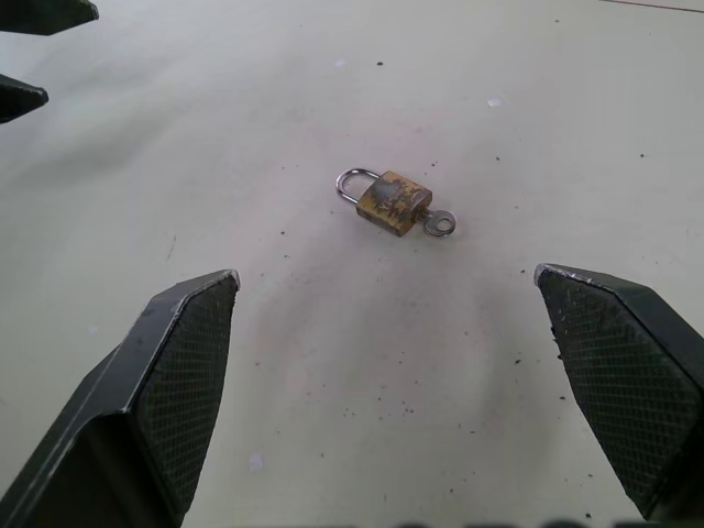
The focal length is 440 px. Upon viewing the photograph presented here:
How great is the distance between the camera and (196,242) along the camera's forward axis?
0.186 meters

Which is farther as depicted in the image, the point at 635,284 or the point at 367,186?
the point at 367,186

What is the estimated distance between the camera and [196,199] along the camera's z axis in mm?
200

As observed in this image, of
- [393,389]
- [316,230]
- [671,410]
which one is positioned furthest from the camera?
[316,230]

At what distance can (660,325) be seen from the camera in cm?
6.6

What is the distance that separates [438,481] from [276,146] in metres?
0.158

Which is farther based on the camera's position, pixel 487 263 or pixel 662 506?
pixel 487 263

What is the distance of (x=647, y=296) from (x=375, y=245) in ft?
0.341

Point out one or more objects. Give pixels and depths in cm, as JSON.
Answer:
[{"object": "key", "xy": [437, 223], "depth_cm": 16.5}, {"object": "padlock", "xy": [389, 200], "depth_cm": 16.5}]

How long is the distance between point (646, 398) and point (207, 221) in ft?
0.557

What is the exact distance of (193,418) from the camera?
72 millimetres

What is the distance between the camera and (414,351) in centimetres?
14.2

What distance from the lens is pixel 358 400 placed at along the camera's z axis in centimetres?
13.6

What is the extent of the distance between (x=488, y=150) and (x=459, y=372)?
0.096 m

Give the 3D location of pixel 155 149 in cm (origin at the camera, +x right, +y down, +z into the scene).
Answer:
(-10.0, -6.0, 22.6)

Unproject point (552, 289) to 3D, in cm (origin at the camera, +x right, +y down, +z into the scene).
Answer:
(4.6, 0.6, 9.7)

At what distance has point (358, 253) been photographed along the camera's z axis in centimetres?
16.7

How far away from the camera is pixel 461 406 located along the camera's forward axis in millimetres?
129
